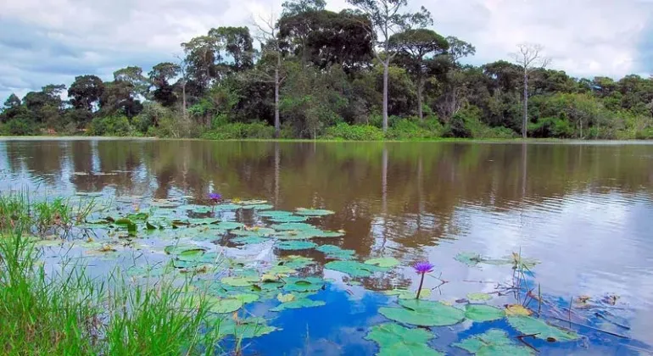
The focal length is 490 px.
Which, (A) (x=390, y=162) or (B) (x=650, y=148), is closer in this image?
(A) (x=390, y=162)

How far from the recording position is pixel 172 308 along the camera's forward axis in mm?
2406

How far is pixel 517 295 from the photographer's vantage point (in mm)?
3783

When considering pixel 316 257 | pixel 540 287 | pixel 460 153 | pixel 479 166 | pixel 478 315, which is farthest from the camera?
pixel 460 153

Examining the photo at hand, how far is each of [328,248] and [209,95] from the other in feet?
122

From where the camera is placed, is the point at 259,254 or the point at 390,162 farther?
the point at 390,162

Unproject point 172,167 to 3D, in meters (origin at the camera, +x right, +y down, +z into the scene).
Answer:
(-4.37, -0.30, 13.91)

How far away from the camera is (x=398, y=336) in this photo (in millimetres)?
2926

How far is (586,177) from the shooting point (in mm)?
11781

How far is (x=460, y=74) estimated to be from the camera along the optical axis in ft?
128

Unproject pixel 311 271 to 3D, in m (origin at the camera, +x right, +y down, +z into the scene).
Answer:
(-0.13, 0.82, 4.28)

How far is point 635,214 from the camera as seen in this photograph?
280 inches

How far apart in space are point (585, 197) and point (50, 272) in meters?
8.28

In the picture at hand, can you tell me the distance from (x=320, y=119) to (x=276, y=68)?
511 cm

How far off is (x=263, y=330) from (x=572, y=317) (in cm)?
211

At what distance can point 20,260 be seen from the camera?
11.9ft

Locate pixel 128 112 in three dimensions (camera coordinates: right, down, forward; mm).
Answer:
(-19222, -6380, 47531)

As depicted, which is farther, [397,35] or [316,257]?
[397,35]

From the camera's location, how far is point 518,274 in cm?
429

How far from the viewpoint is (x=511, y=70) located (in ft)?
132

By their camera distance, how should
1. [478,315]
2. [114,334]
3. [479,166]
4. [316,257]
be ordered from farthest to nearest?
[479,166] → [316,257] → [478,315] → [114,334]

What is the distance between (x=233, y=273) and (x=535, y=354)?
238cm

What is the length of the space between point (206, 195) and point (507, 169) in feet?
28.4
